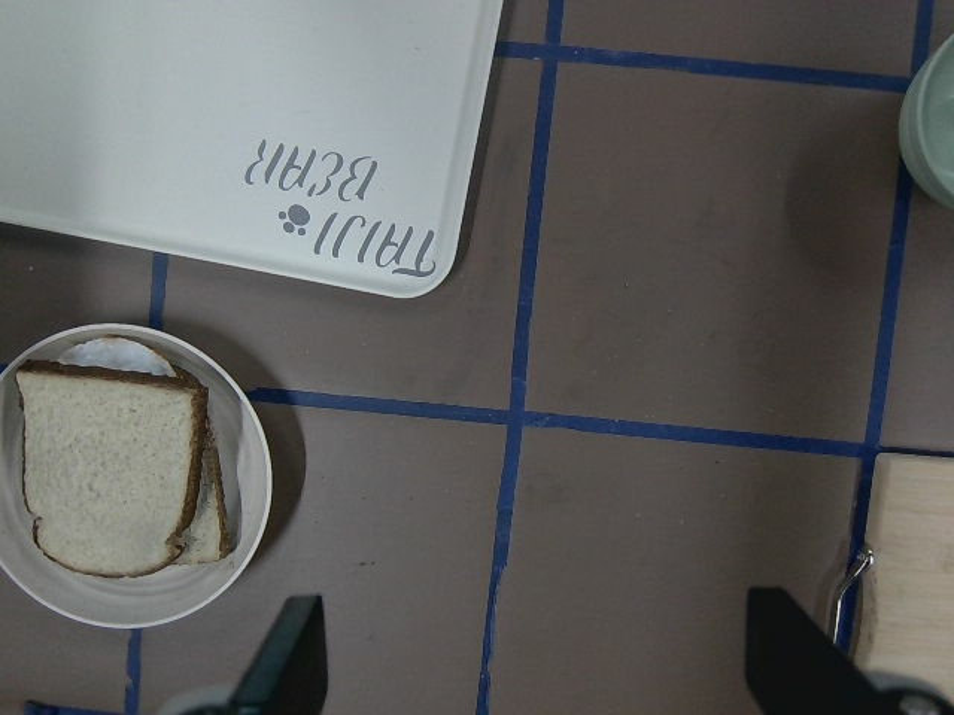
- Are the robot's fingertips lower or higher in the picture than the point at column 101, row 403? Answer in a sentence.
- In the picture, the robot's fingertips appear lower than the point at column 101, row 403.
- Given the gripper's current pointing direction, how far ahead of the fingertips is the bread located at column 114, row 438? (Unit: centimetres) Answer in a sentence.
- The gripper's remaining advance to be level with the bread located at column 114, row 438 is 26.7 centimetres.
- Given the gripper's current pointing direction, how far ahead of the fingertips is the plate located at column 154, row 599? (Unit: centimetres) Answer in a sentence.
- The gripper's remaining advance to be level with the plate located at column 154, row 599 is 29.1 centimetres.
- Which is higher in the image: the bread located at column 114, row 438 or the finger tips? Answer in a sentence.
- In the image, the bread located at column 114, row 438 appears higher than the finger tips.
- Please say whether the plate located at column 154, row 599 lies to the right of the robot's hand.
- No.
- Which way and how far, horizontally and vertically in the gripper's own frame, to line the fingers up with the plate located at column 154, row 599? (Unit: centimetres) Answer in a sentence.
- The alignment correction needed for the plate located at column 154, row 599 in gripper coordinates is 23.2 centimetres to the left and 13.8 centimetres down.
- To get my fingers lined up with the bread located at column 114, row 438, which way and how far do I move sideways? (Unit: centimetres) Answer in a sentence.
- The TCP must translate sideways to align with the bread located at column 114, row 438, by 23.9 centimetres to the left.
